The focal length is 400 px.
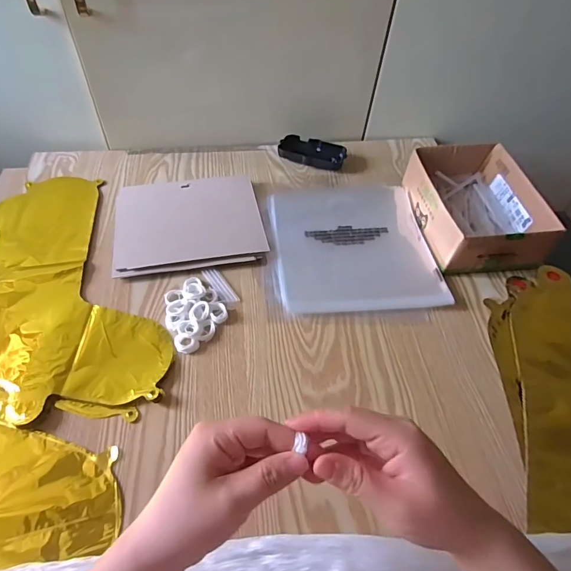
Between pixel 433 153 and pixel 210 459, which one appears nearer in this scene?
pixel 210 459

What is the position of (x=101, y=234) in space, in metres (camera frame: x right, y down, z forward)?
(-0.278, -0.078, 0.568)

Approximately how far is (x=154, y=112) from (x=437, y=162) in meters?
0.459

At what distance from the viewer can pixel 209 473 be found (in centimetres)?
23.8

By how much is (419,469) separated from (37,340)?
1.406ft

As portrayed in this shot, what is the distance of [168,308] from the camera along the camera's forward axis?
490mm

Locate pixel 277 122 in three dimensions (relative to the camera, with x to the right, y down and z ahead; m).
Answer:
(-0.019, -0.295, 0.721)

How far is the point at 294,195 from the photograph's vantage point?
0.641 metres

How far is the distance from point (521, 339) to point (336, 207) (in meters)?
0.287

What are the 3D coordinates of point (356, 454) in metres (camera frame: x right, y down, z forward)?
(0.046, 0.116, 0.294)

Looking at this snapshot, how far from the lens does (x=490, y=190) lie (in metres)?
0.636

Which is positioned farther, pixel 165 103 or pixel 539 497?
pixel 165 103

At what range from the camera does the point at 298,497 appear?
0.390 meters

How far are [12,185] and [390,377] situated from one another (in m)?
0.664

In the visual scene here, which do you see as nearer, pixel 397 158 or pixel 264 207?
pixel 264 207

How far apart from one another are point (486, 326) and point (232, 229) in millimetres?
344

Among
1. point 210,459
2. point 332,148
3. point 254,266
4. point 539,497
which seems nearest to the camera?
point 210,459

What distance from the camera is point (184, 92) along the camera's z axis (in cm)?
64.9

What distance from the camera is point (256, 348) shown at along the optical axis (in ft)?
1.578

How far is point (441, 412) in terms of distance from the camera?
0.457 meters

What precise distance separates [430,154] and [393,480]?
499 millimetres

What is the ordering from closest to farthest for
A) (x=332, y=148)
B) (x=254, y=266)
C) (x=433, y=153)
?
1. (x=254, y=266)
2. (x=433, y=153)
3. (x=332, y=148)

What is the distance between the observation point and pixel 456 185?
638 millimetres
